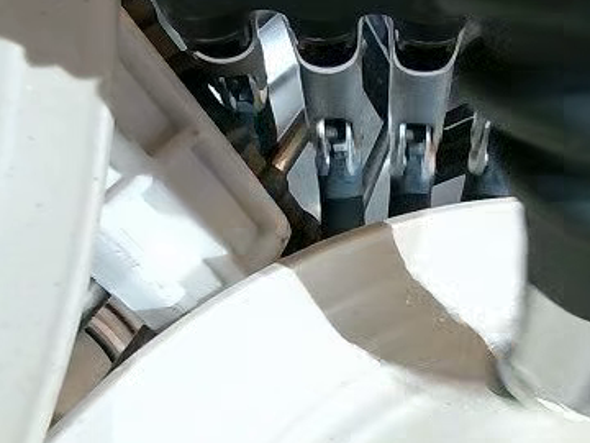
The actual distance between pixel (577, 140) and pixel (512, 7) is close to 2 centimeters.
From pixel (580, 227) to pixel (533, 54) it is 2 centimeters.
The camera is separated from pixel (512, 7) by 6 centimeters.
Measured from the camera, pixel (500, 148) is 7 centimeters away.
